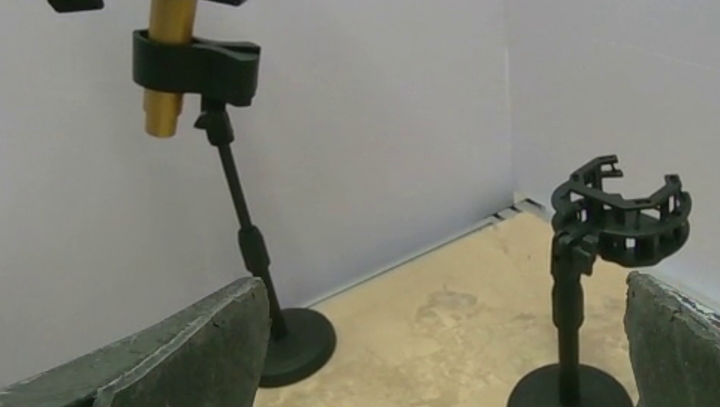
Query: Say which is nearer to the lens: pixel column 487, row 195 or pixel column 345, row 376.
Result: Pixel column 345, row 376.
Query: how far is it pixel column 457, row 103 to pixel column 187, row 383
Answer in mm.
Result: 749 mm.
Query: does pixel column 539, row 165 sit further than 390 mm away from the lens
Result: Yes.
Query: Find the distance between pixel column 226, row 398 and the camera. Answer in mm.
Result: 126 mm.
Query: Could you tell me how far apart pixel column 345, row 376 and pixel column 226, row 398 really are (mm)?
Result: 539 mm.
Query: How much farther into the scene does pixel column 457, row 103 lie than pixel column 187, row 383 (mm)?
Result: 716 mm.
Query: Tell me how far it is between pixel column 216, row 285 and pixel column 487, row 195. Answer in mm.
Result: 381 mm.
